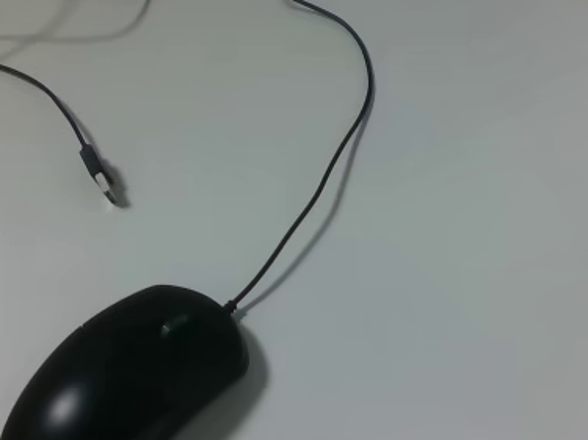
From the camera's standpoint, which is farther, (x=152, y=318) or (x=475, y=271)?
(x=475, y=271)

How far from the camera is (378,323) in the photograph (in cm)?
42.8

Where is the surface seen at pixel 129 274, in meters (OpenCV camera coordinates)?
(-0.078, 0.026, 0.450)

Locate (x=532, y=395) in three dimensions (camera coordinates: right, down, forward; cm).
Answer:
(10.0, 7.4, 40.3)

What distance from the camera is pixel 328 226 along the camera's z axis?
463mm

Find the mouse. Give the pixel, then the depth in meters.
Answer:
(124, 401), 0.368 meters

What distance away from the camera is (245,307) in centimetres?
43.6

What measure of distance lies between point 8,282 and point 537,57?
0.999ft

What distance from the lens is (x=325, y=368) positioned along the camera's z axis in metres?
0.415

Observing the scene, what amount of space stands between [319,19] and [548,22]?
0.131 m

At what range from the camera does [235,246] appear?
0.457 meters

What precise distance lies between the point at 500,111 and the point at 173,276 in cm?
19.5

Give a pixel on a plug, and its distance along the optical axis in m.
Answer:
[104,179], 0.472 m

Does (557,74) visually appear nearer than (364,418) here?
No

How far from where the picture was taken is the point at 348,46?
0.543 m

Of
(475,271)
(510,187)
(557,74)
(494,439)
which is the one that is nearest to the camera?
(494,439)

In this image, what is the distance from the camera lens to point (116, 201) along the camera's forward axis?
1.569 feet

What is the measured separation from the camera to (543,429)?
39.3cm

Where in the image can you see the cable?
(370, 86)

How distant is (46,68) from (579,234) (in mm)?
303
